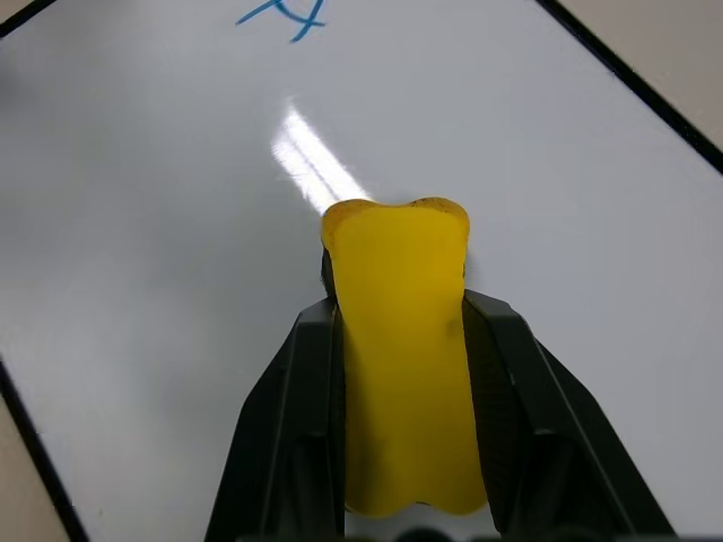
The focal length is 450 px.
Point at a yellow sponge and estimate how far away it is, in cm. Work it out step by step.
Pixel: (398, 256)
Edge pixels: (393, 206), (413, 502)
Apparent span = √((413 − 393)² + (502 − 206)²) = 297 px
Physical span ≈ 6.1 cm
Depth = focal length × physical span / apparent span = 450 × 6.1 / 297 = 9.2 cm
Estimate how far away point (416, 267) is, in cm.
9.6
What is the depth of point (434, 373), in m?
0.090
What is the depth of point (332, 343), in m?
0.078
